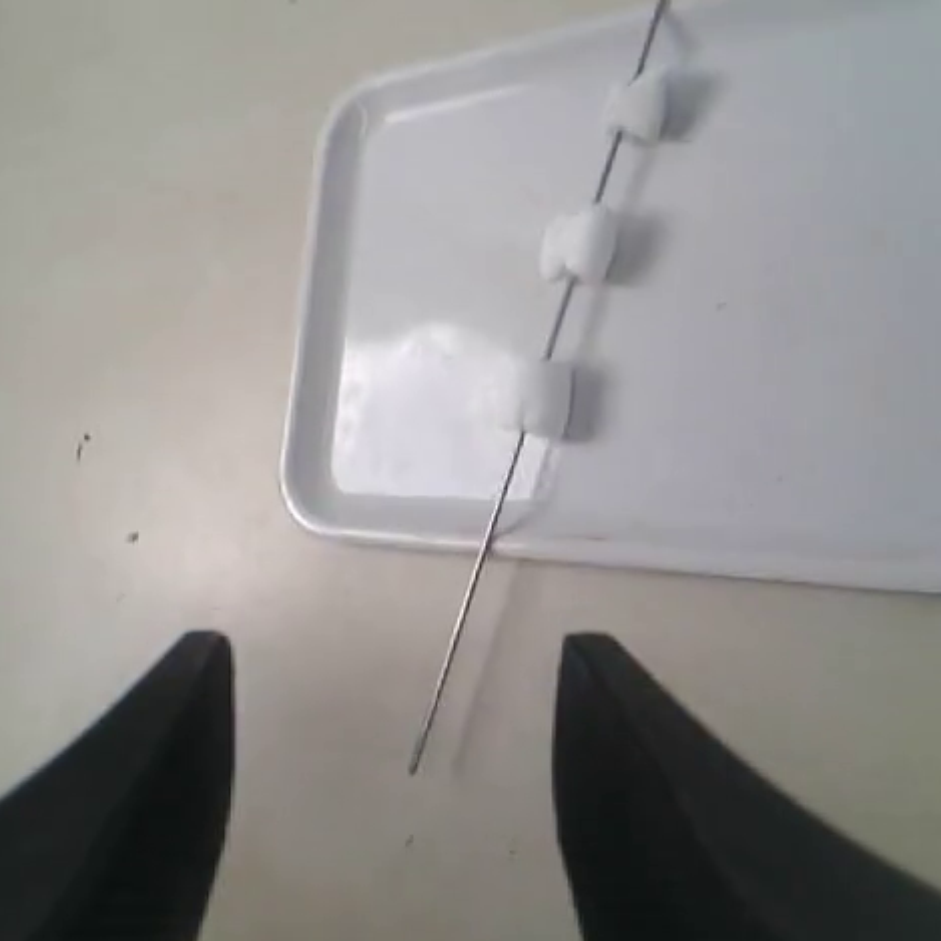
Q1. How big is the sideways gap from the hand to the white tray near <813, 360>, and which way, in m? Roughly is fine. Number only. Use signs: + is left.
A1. -0.12

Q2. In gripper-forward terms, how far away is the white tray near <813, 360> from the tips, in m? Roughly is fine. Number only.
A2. 0.18

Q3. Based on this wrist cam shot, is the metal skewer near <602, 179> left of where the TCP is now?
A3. no

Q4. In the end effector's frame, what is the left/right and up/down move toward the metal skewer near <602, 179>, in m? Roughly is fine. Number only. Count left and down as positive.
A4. [-0.07, -0.04]

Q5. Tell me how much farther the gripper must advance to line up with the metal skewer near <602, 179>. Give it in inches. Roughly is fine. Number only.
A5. 10

